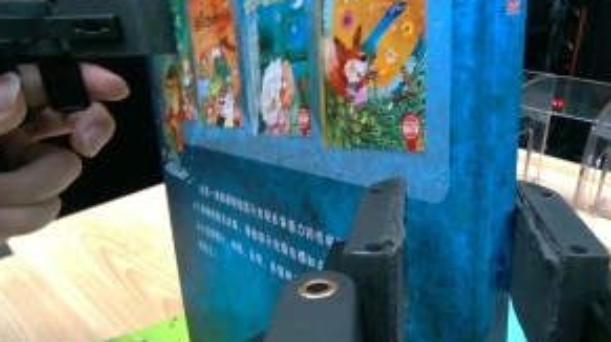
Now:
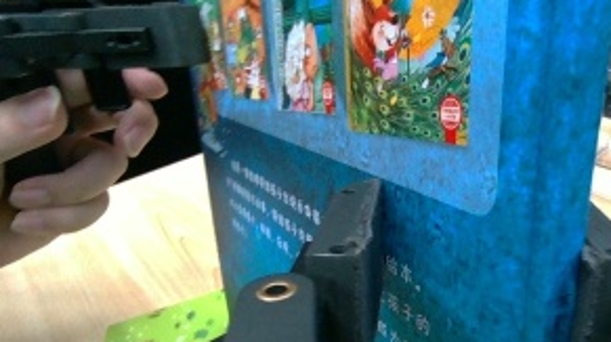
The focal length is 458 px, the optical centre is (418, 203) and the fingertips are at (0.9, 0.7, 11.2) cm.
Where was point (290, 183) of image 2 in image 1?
[265, 199]
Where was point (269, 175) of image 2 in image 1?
[242, 194]
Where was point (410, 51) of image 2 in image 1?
[377, 81]
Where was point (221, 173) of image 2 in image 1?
[187, 198]
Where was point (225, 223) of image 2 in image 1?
[190, 246]
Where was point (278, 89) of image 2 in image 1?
[253, 116]
